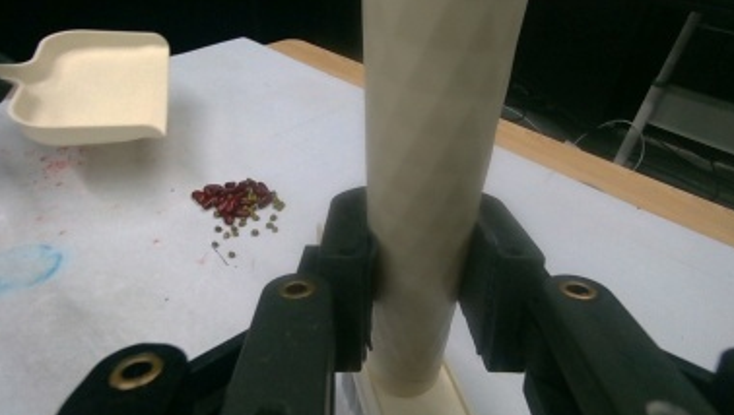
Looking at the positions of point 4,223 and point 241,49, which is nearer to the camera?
point 4,223

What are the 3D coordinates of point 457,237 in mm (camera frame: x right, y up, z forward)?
(18, -6, 84)

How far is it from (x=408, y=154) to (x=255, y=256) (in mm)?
257

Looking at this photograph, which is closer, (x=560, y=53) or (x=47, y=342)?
(x=47, y=342)

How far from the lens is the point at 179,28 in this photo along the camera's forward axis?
4.001ft

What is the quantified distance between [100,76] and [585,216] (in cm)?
45.8

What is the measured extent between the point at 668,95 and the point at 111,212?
158.7 cm

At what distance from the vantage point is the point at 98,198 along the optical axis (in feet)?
1.153

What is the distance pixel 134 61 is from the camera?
42.7cm

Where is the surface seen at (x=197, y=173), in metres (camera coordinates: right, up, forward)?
(-0.152, 0.030, 0.383)

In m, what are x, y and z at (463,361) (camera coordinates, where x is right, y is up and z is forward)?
(0.058, -0.092, 0.250)

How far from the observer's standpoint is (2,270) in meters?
0.290

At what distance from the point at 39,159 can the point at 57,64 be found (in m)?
0.090

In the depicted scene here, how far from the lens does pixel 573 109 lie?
1669 millimetres

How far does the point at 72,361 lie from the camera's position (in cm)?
24.1

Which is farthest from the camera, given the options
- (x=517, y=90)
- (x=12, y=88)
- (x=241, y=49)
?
(x=517, y=90)

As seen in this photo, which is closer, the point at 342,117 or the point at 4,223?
the point at 4,223

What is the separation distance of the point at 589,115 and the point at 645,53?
0.305 metres

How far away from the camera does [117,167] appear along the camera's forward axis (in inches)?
15.15

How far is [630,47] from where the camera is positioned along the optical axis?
1.393 m

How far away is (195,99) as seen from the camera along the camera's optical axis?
0.490 meters

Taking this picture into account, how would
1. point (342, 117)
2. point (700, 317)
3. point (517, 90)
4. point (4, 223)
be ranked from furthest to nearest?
point (517, 90), point (342, 117), point (4, 223), point (700, 317)

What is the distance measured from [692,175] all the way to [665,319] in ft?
5.621
